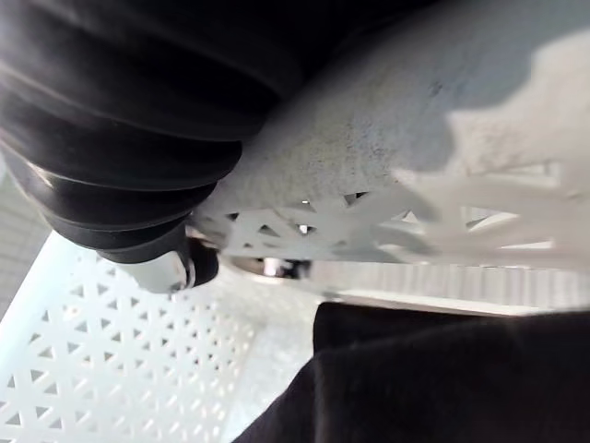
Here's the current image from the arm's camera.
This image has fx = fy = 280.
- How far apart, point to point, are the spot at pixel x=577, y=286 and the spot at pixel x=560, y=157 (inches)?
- 3.0 inches
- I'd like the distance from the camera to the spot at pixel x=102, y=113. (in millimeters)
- 42 millimeters
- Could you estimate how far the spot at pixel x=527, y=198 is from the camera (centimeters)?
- 5.4 centimeters
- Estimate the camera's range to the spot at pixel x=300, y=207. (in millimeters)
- 76 millimeters
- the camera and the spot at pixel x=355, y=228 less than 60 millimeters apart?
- no
